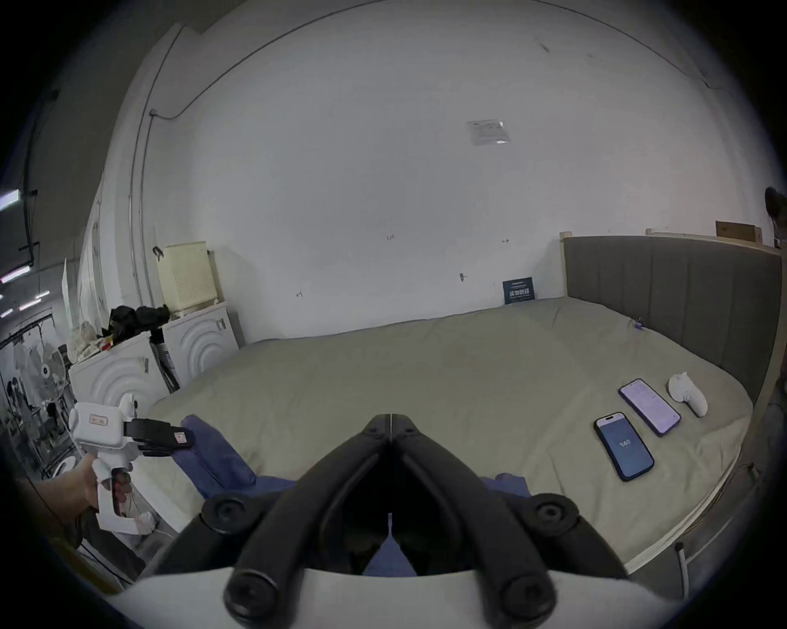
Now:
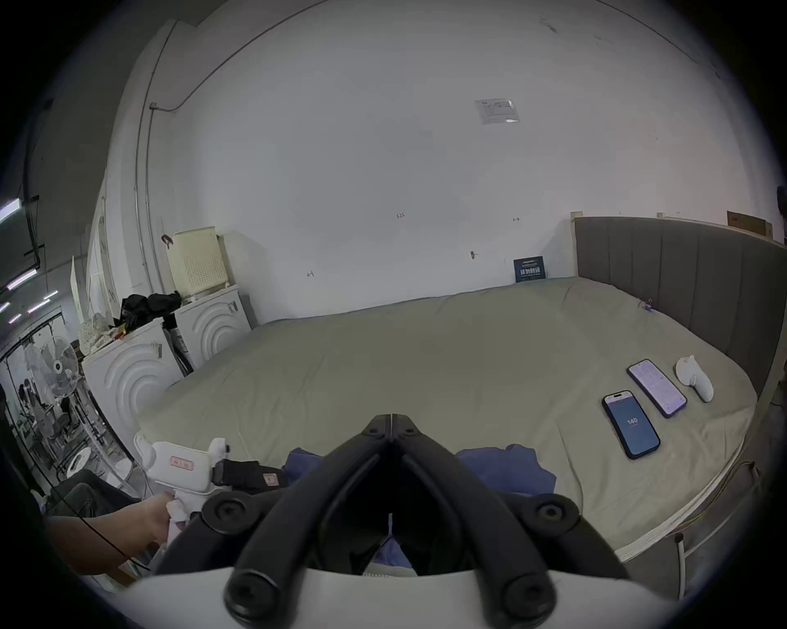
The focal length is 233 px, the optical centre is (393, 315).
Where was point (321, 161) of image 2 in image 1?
[313, 181]
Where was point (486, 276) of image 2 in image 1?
[476, 298]
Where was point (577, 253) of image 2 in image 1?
[566, 273]
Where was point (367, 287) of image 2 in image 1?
[356, 309]
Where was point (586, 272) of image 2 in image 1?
[576, 292]
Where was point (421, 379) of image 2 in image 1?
[408, 405]
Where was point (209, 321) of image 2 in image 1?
[197, 337]
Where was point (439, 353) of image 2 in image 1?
[427, 378]
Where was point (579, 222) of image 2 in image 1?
[568, 242]
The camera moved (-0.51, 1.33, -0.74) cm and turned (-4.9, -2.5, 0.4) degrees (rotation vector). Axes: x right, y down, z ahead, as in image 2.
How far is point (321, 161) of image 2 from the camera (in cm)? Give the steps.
Match in image 1: (313, 181)
Lens distortion: too large to triangulate
Depth ~ 113.4 cm
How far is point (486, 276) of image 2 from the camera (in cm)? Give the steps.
Match in image 1: (476, 298)
Lens distortion: small
Without the rotation = (476, 298) rotated by (4.9, 2.5, -0.4) degrees = (488, 277)
Parallax in x = 488 - 486 = 2 px, too small to triangulate
Depth ~ 119.5 cm
